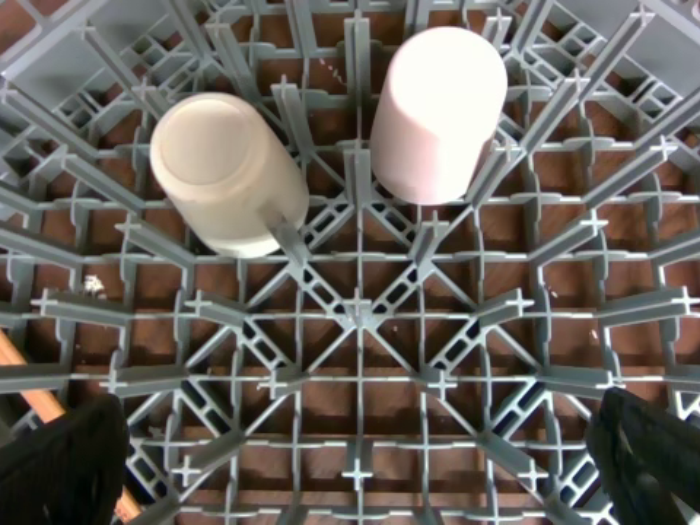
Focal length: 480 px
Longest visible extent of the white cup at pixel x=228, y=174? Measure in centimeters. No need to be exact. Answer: approximately 10 centimeters
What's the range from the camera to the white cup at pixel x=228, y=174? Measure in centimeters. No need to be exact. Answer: approximately 22 centimeters
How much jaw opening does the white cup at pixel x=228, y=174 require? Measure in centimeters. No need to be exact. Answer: approximately 6 centimeters
